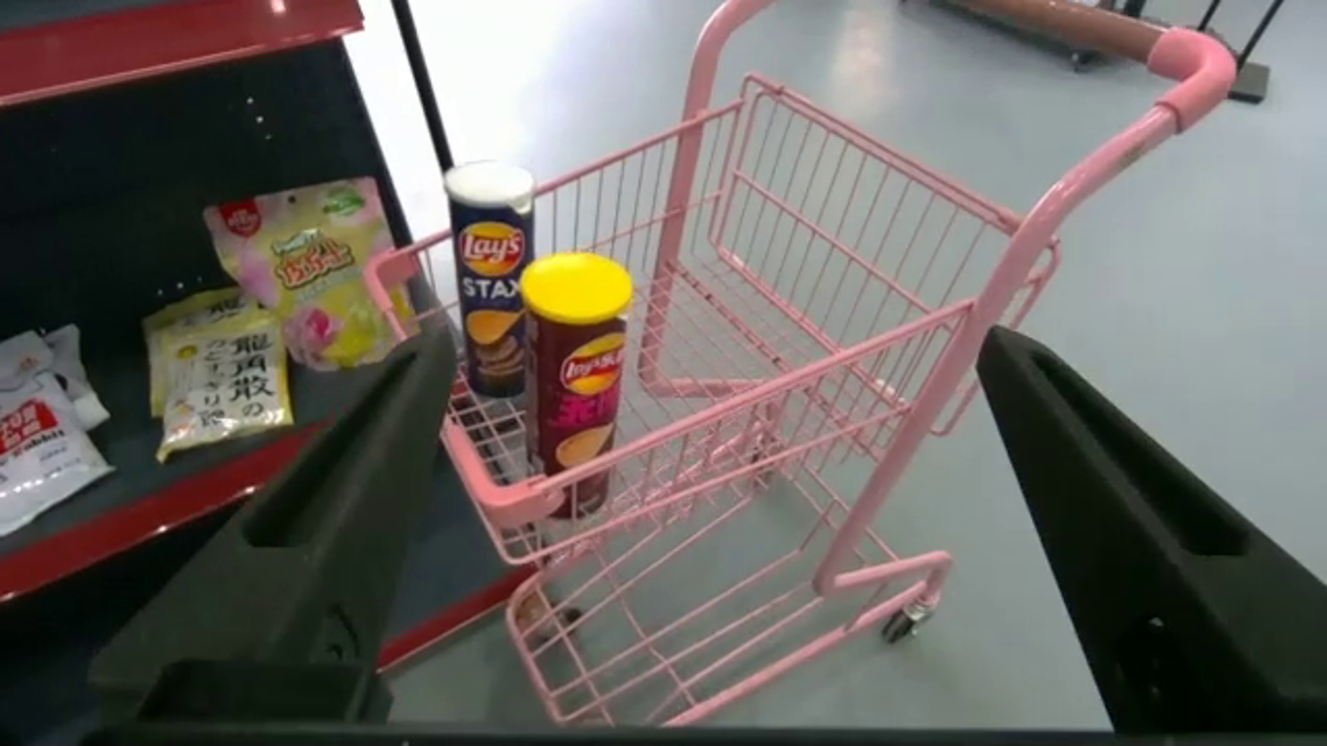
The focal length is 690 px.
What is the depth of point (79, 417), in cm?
73.0
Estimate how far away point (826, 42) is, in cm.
270.9
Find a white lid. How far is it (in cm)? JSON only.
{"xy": [486, 183], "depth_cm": 51.5}
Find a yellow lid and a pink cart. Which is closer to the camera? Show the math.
Yellow lid: pixel (573, 282), depth: about 41.8 cm
Pink cart: pixel (832, 270), depth: about 175.9 cm
Depths: 41.8 < 175.9
Answer: yellow lid
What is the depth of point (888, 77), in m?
2.547
